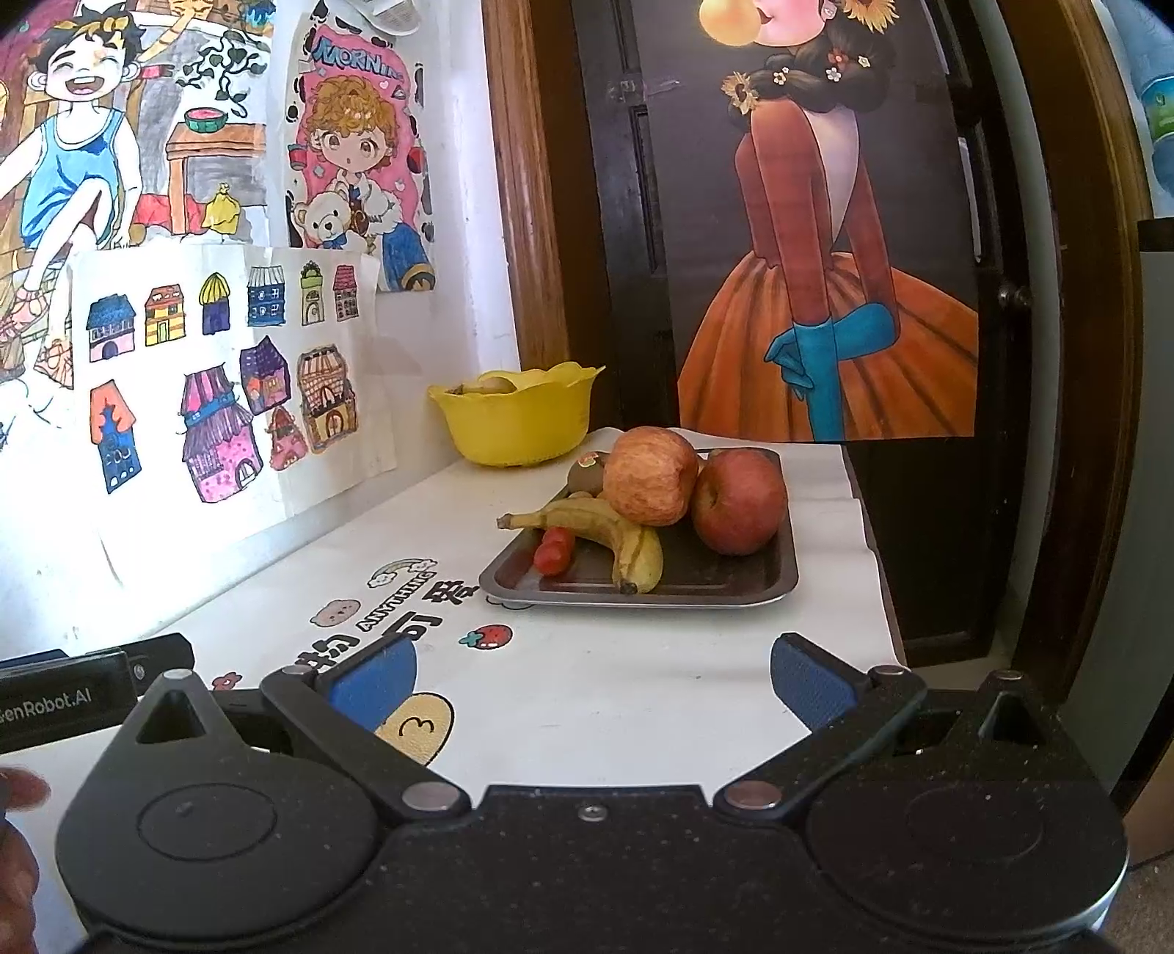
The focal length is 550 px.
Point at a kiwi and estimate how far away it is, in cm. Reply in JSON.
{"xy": [587, 474], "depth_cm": 48.5}
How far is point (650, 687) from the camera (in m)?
0.258
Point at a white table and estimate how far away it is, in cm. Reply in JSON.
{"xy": [662, 683], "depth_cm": 25.8}
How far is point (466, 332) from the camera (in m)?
0.755
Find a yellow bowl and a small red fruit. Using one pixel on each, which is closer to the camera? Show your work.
Yellow bowl: pixel (521, 425), depth ≈ 60.5 cm
Small red fruit: pixel (554, 550), depth ≈ 38.8 cm
Comparison: 38.8 < 60.5
Closer: small red fruit
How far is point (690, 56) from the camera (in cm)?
72.4
